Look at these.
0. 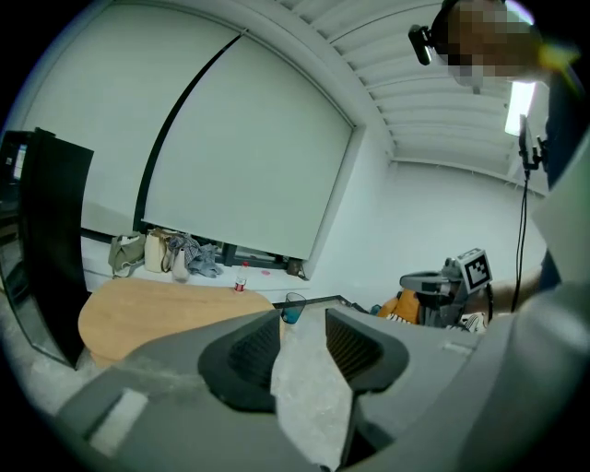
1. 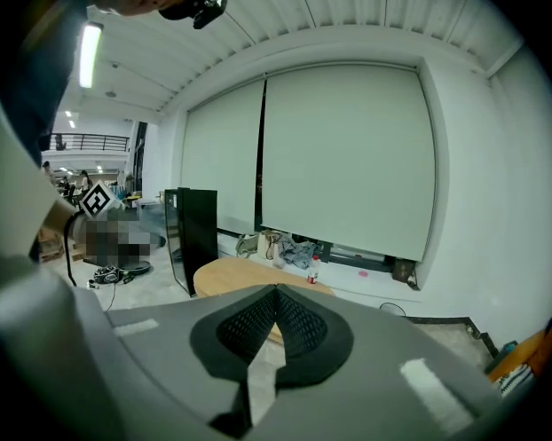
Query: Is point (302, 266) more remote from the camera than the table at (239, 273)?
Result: Yes.
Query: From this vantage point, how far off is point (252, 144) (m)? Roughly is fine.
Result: 1.4 m.
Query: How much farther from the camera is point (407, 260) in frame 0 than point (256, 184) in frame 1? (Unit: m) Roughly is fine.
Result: 0.2 m.
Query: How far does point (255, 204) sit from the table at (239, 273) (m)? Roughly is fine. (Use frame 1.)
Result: 0.8 m.
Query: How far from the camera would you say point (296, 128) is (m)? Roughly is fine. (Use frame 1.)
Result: 1.2 m.
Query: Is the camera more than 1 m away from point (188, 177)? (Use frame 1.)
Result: Yes.
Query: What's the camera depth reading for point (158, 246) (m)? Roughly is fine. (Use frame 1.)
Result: 1.9 m.
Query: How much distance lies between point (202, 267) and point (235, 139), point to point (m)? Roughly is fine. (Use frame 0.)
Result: 1.0 m.
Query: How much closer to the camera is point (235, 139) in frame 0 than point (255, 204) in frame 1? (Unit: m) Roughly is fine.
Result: 0.6 m.
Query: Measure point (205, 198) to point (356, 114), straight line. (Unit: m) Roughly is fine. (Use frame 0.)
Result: 1.9 m.
